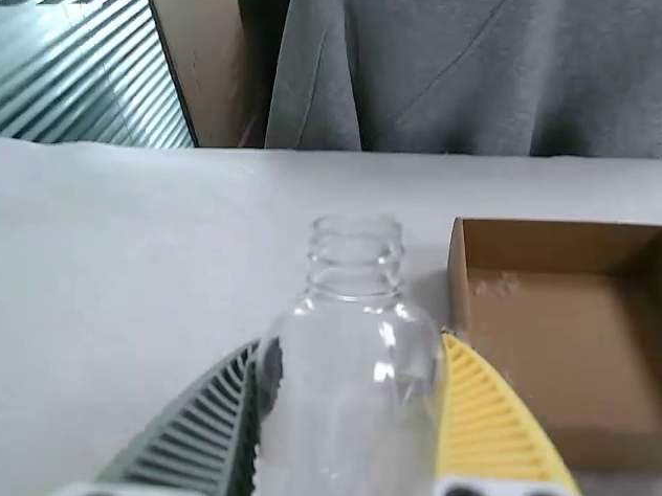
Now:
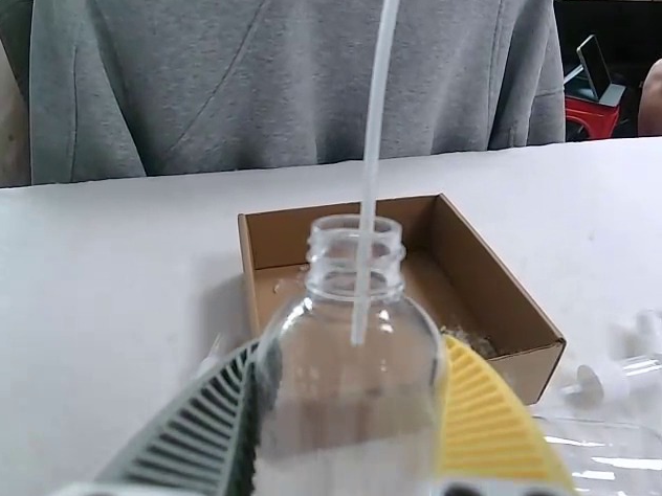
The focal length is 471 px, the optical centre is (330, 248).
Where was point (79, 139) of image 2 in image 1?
[311, 111]
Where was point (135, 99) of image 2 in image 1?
[366, 78]
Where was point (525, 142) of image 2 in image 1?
out of view
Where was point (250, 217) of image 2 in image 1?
[466, 220]
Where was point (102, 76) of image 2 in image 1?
[342, 57]
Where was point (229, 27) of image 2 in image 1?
[472, 12]
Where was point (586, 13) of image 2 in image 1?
out of view
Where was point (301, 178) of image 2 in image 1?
[511, 168]
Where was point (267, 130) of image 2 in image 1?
[485, 115]
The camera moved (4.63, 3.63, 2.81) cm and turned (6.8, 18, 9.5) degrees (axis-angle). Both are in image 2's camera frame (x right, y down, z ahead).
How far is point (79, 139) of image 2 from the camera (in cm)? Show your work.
In image 1: (311, 111)
Lens distortion: small
Without the rotation = (311, 111) rotated by (-6.8, -18, -9.5) degrees = (139, 180)
Disparity in x = 139 - 79 = 60 px
Pixels from centre = 139 - 330 = -191 px
Depth = (focal length * move right - pixels from centre * move ahead) / disparity = (471 * 4.63 - (-191) * 2.81) / 60 = (2180.73 - (-536.71)) / 60 = 2717.44 / 60 = 45.3 cm
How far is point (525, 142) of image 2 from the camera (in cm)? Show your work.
In image 1: out of view, so can't triangulate
Depth ~ 57.1 cm
